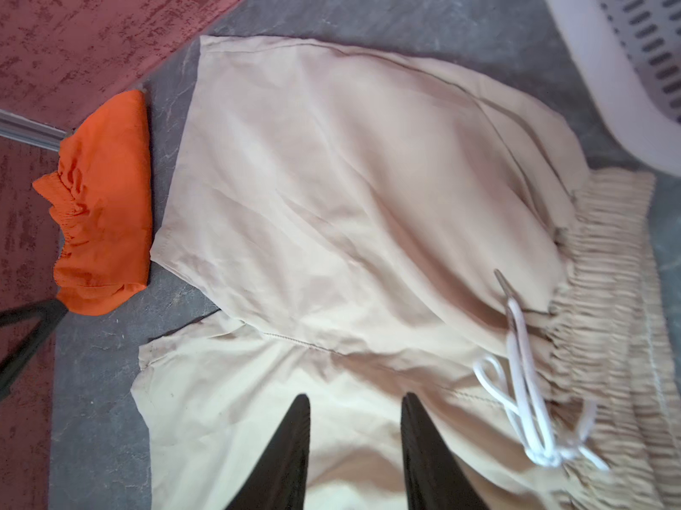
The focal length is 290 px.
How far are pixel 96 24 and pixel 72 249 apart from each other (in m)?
0.32

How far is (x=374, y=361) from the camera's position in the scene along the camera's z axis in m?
0.24

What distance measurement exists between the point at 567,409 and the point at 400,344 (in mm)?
108

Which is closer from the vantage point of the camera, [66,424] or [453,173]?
[453,173]

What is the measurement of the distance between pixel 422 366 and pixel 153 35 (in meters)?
0.58

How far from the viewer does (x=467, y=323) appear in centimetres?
18.6

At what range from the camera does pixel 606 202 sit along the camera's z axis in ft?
0.56

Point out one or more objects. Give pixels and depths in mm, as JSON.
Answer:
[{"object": "knotted white drawstring", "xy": [522, 366], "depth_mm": 165}]

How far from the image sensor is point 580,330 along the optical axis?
0.17m

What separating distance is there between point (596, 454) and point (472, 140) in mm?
191

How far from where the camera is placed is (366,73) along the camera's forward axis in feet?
0.80

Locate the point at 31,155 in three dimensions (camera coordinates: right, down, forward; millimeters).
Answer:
(-664, -202, 640)

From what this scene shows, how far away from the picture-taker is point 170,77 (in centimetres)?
44.4

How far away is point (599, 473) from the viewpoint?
15.8cm

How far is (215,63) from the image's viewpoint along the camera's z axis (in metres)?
0.38

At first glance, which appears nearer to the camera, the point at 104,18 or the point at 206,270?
the point at 206,270

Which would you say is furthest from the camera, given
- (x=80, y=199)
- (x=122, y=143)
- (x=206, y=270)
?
(x=80, y=199)

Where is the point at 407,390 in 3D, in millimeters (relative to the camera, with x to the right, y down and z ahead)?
(50, 94, 214)
